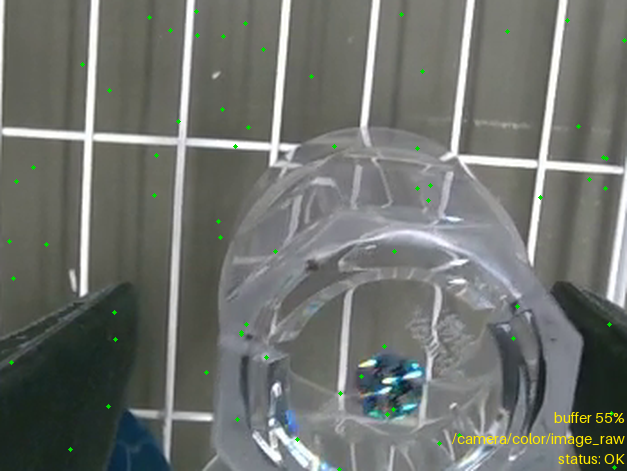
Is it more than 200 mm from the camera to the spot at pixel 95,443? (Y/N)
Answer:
N
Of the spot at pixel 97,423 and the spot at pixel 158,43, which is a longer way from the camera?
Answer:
the spot at pixel 158,43
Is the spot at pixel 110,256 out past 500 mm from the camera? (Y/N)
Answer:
N
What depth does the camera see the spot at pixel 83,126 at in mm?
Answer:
approx. 248 mm
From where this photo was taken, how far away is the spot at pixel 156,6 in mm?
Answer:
approx. 240 mm
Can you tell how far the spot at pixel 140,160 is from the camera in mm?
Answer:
approx. 250 mm
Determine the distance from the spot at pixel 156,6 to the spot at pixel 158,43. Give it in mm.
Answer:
approx. 13 mm
